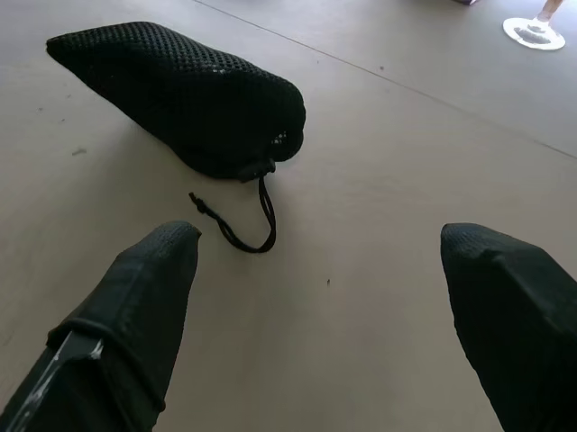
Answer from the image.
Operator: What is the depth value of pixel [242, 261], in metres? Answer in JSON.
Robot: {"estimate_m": 0.181}
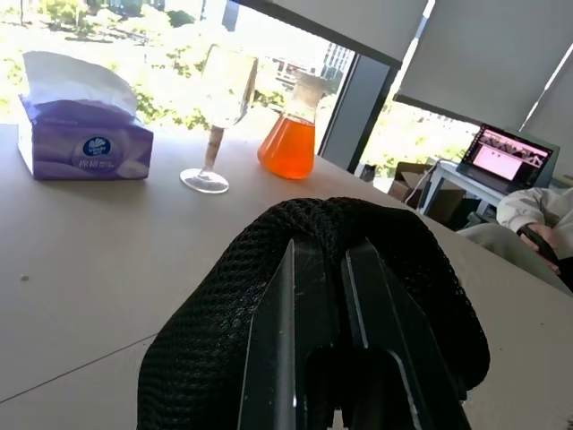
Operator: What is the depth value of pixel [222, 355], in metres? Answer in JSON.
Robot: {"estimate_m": 0.094}
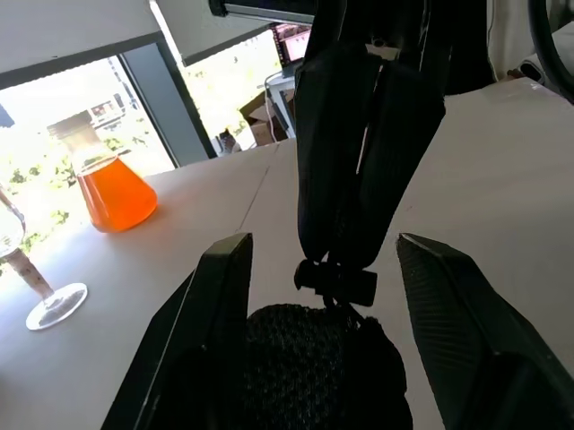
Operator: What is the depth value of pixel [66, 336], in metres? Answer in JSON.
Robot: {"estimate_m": 0.334}
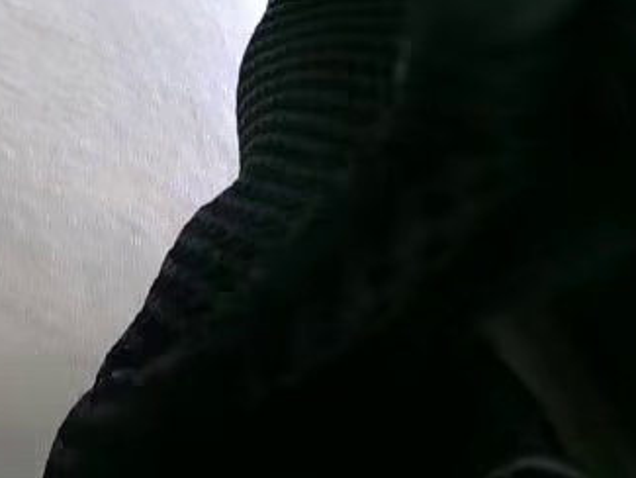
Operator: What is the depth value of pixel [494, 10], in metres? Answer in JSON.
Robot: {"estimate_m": 0.058}
